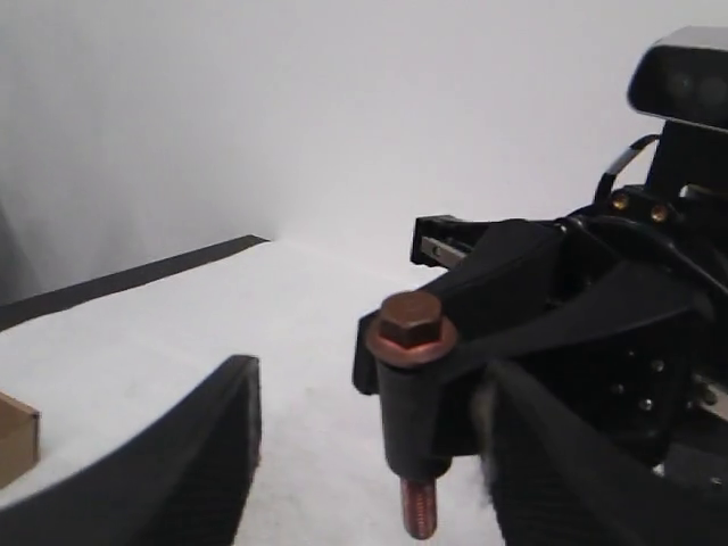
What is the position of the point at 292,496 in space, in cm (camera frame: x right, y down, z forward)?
(-5.1, 17.5, 39.9)

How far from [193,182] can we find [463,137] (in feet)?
1.681

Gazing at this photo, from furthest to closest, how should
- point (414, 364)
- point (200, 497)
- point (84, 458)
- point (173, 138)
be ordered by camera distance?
point (173, 138)
point (84, 458)
point (414, 364)
point (200, 497)

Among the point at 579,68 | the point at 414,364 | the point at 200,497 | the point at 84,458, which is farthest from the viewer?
the point at 579,68

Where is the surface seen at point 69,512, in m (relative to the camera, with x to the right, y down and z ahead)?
(-0.032, 0.029, 0.062)

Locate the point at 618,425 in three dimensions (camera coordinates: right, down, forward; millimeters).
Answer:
(61, 43, 136)

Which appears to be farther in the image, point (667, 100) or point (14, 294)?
point (14, 294)

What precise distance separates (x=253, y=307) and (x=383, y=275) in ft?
0.794

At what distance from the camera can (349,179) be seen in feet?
2.811

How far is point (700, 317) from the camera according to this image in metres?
0.129

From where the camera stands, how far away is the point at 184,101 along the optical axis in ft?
3.170

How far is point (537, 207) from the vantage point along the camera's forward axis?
2.371 feet

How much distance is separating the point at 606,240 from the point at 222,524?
131mm

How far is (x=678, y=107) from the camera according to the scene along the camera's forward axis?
176mm

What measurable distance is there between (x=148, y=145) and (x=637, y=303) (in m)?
1.039

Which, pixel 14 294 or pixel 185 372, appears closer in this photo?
pixel 185 372

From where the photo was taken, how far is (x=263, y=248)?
2.965 feet

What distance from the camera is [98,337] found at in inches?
22.26

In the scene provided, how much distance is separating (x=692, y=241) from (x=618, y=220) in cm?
2.0

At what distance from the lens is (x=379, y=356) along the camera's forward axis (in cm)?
12.8

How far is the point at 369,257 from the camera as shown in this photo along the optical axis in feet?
2.883

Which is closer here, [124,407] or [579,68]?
[124,407]

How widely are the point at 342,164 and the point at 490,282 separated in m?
0.728
